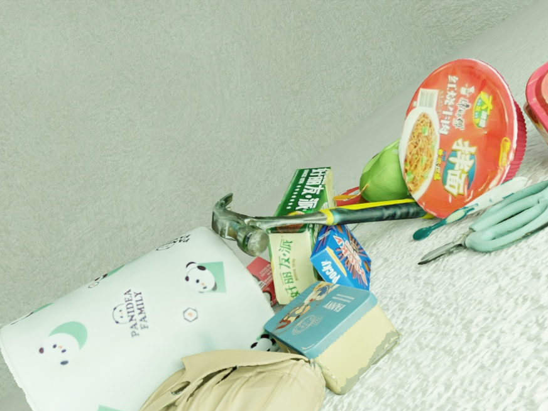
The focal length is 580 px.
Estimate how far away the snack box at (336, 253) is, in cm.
72.1
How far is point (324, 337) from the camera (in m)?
0.55
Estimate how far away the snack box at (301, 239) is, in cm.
84.4
